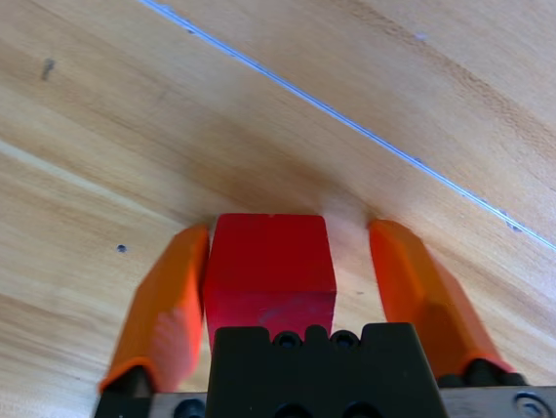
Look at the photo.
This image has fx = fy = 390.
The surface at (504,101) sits 12 cm from the camera.
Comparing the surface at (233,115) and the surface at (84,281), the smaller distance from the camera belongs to the surface at (233,115).
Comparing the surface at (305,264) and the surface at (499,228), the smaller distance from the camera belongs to the surface at (305,264).
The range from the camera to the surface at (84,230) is 15 cm.
